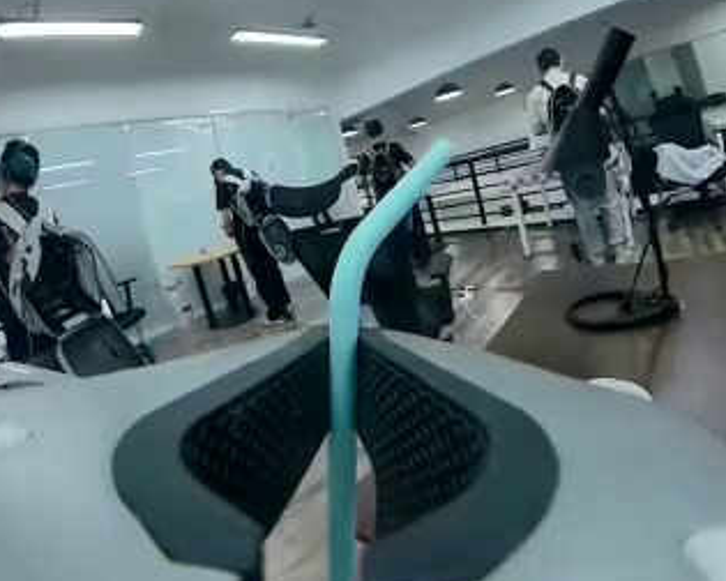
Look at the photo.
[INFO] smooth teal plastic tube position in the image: (346,436)
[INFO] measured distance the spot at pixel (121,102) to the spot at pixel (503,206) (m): 4.8
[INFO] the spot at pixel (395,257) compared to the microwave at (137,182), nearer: not in this picture
